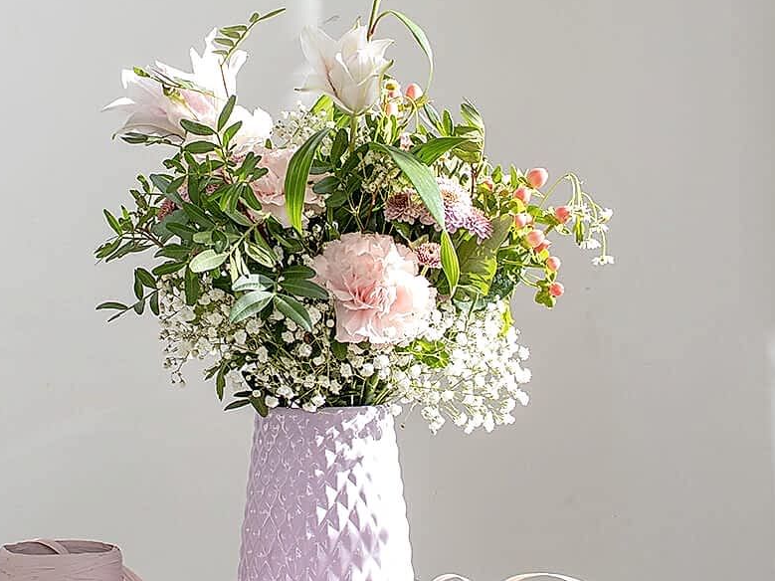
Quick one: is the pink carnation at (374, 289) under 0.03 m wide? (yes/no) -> no
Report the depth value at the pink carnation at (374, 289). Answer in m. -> ~1.3 m
